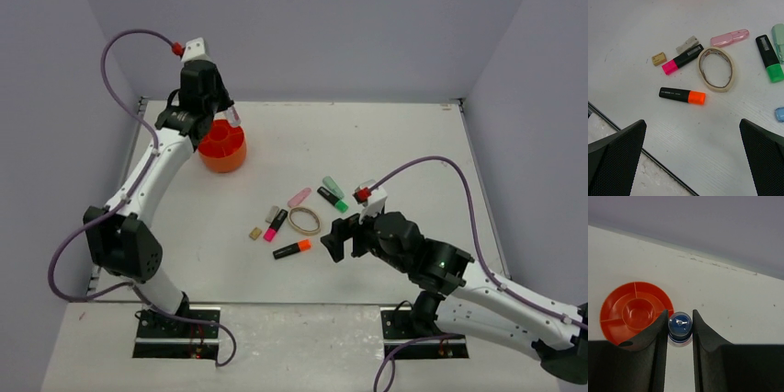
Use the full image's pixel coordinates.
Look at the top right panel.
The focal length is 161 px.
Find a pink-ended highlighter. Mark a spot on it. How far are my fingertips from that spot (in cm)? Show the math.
Where the fingertips would meet: at (692, 119), depth ~ 14.9 cm
Pink-ended highlighter: at (682, 60), depth ~ 36.5 cm
Ahead = object depth - fingertip depth = 36.5 - 14.9 = 21.6 cm
Right of the fingertips ~ -2.4 cm
Down from the fingertips ~ -10.9 cm
Distance = sqrt(ahead**2 + right**2 + down**2) = sqrt(21.6**2 + (-2.4)**2 + (-10.9)**2) = 24.3 cm
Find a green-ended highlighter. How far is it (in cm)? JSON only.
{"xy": [769, 58], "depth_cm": 31.6}
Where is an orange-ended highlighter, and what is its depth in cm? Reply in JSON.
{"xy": [682, 95], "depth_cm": 34.3}
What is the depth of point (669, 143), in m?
0.343
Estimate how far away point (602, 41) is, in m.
0.462
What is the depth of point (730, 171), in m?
0.301
